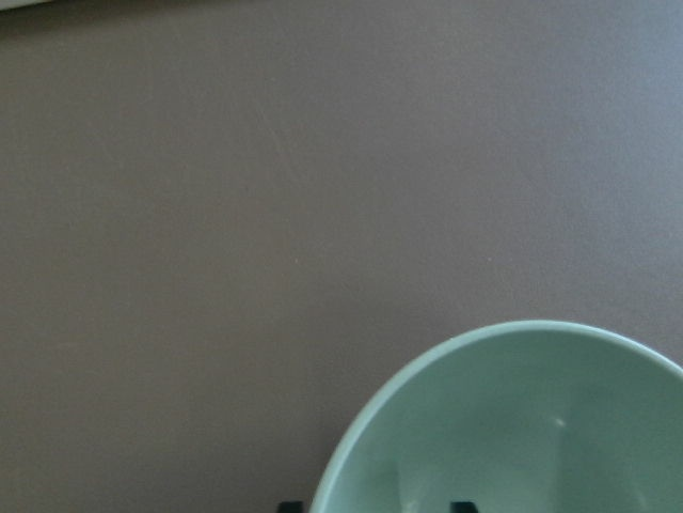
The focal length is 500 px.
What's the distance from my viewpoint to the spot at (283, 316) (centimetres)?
18.8 cm.
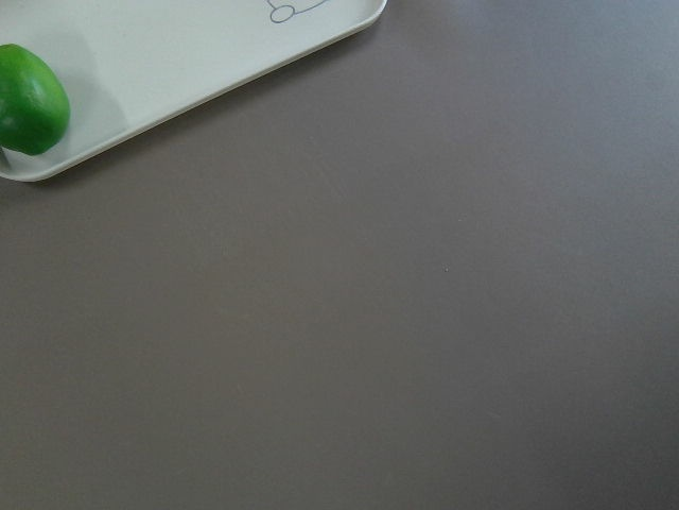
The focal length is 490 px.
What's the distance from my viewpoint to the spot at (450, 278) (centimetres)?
33.7 cm.
